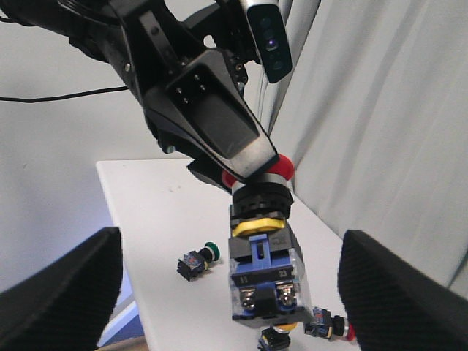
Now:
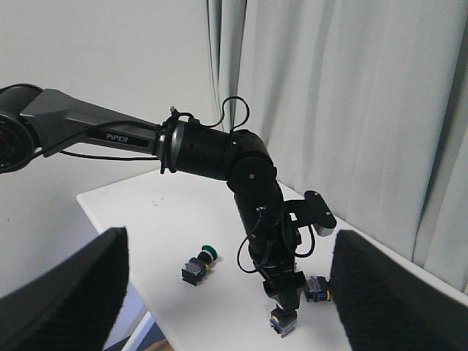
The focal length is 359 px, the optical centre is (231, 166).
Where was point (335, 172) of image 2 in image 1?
[366, 205]
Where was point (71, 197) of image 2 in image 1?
[91, 162]
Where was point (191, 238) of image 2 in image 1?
[196, 232]
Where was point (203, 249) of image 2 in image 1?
[206, 246]
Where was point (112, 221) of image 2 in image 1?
[124, 194]
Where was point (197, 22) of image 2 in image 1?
hidden
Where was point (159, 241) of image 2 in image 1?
[164, 227]
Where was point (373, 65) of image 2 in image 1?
[439, 98]
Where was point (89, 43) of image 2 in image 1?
hidden
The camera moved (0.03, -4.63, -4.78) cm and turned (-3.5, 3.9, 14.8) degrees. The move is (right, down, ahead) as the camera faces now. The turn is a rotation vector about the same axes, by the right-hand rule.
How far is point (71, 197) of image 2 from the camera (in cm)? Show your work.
Match in image 1: (91, 162)
Lens distortion: small
With the camera's turn undone = (91, 162) rotated by (3.5, -3.9, -14.8) degrees = (63, 180)
Shift in y = 180 − 197 = -17 px
Pixels from centre = 180 − 166 = 14 px
Depth = (focal length × move down − pixels from centre × move ahead) / shift = (359 × (-4.63) − 14 × (-4.78)) / (-17) = (-1662.17 − (-66.92)) / (-17) = -1595.25 / (-17) = 93.8 cm
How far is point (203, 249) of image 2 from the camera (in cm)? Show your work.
Match in image 1: (206, 246)
Lens distortion: small
With the camera's turn undone = (206, 246) rotated by (3.5, -3.9, -14.8) degrees = (200, 231)
Shift in y = 231 − 249 = -18 px
Pixels from centre = 231 − 166 = 65 px
Depth = (focal length × move down − pixels from centre × move ahead) / shift = (359 × (-4.63) − 65 × (-4.78)) / (-18) = (-1662.17 − (-310.7)) / (-18) = -1351.47 / (-18) = 75.1 cm
